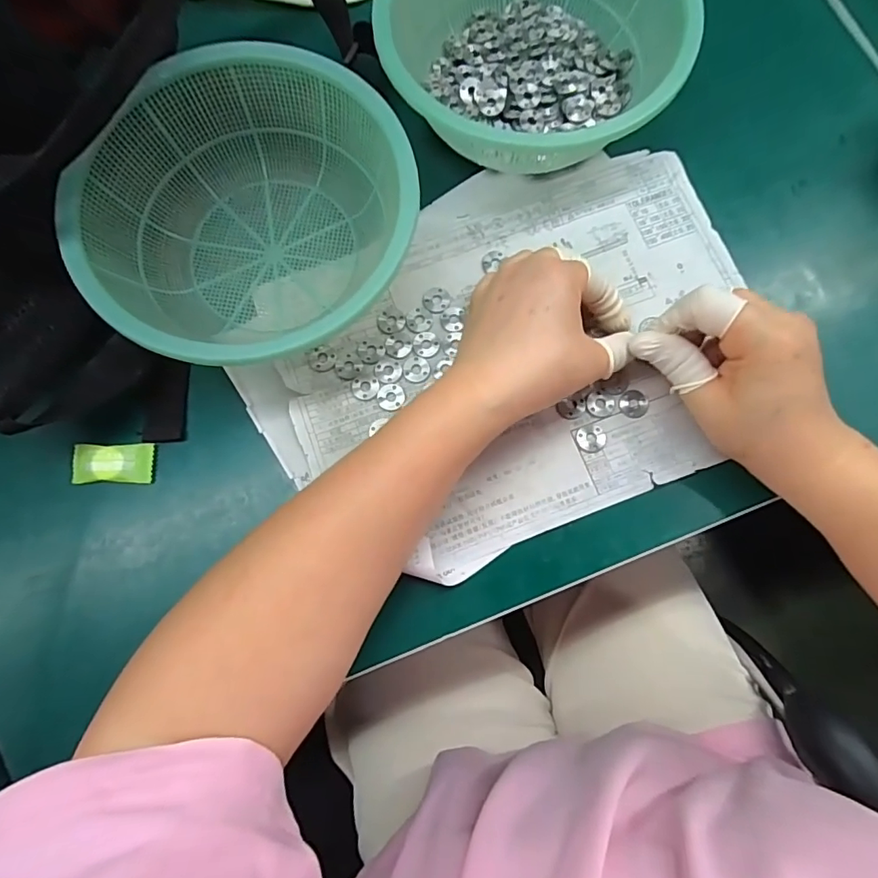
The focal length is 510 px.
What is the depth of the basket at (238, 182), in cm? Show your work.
Endpoints: (56, 203), (419, 203)
Real span: about 21.4 cm
Span in the image = 419 - 56 = 363 px
Depth = focal length * real span / span in the image = 510 * 21.4 / 363 = 30.1 cm
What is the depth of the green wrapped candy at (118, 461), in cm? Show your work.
Endpoints: (72, 464), (154, 463)
Real span: about 4.9 cm
Span in the image = sqrt((154 - 72)^2 + (464 - 463)^2) = 82 px
Depth = focal length * real span / span in the image = 510 * 4.9 / 82 = 30.5 cm
